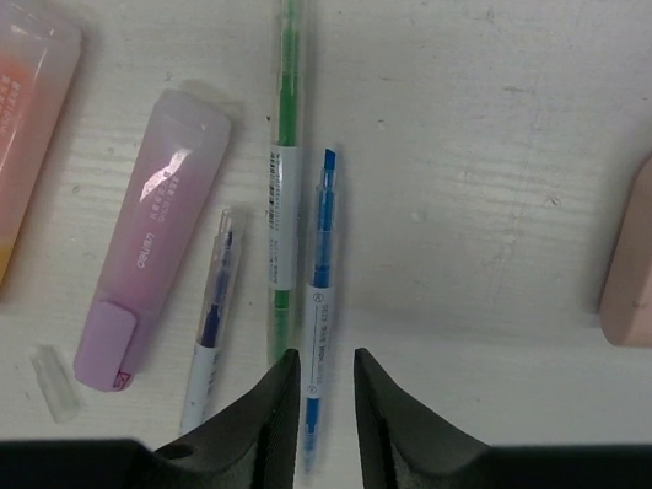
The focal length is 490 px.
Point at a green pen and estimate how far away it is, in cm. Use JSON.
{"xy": [287, 114], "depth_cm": 14.1}
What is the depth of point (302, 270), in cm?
16.9
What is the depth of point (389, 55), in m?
0.136
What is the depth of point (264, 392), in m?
0.108
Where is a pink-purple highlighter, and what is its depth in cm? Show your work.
Position in the image: (187, 135)
Edge pixels: (115, 231), (182, 256)
Size in the image = √((182 − 115)² + (256 − 231)²) = 72 px
True size ≈ 2.3 cm
Depth = focal length × true size ÷ size in the image = 490 × 2.3 ÷ 72 = 15.7 cm
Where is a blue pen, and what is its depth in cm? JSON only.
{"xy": [319, 291], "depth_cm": 17.0}
